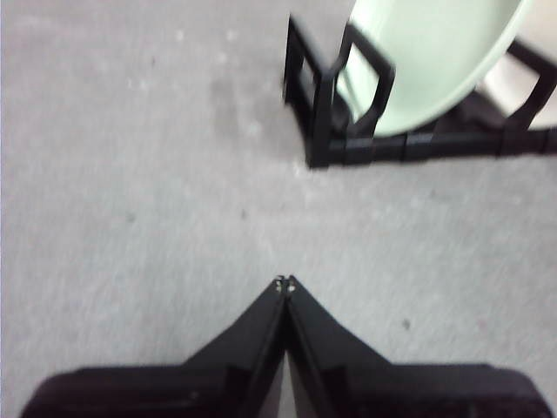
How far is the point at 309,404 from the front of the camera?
8.7cm

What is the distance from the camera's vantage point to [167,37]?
1.597 ft

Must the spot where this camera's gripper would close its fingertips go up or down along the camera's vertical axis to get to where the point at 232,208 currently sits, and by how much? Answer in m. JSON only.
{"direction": "up", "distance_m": 0.030}

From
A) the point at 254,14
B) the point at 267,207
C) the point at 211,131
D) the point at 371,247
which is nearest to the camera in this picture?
the point at 371,247

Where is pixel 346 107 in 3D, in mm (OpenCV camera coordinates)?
(53, -87, 338)

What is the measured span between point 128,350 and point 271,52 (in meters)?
0.385

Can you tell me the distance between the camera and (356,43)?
0.328 m

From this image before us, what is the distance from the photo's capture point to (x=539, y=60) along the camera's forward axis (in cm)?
30.8

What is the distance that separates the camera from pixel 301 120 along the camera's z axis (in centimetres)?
34.2

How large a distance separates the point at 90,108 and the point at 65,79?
65mm

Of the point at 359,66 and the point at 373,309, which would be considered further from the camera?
the point at 359,66

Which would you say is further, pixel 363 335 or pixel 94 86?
pixel 94 86

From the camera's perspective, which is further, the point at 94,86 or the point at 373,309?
the point at 94,86

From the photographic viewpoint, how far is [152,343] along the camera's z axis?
0.666ft

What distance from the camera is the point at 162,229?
0.260 m

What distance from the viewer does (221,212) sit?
27.5 centimetres

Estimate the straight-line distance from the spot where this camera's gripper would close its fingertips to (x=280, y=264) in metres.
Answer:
0.122

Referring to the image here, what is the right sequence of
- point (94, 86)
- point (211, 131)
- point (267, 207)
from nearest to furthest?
point (267, 207)
point (211, 131)
point (94, 86)

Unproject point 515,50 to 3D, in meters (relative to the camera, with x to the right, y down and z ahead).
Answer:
(0.194, -0.134, 0.334)

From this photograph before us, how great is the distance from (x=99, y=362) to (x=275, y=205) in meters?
0.146

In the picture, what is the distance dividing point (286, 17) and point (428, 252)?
1.470 ft

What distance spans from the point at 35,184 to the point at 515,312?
1.059 feet

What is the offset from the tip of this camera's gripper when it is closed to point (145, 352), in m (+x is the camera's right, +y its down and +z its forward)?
(-0.071, 0.042, 0.076)

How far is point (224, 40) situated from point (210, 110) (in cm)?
17.1

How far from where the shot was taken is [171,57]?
1.469ft

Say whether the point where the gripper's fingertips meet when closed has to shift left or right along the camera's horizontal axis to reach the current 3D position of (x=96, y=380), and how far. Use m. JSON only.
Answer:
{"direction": "left", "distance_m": 0.027}

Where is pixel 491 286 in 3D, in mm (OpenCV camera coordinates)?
(124, 47, 238)
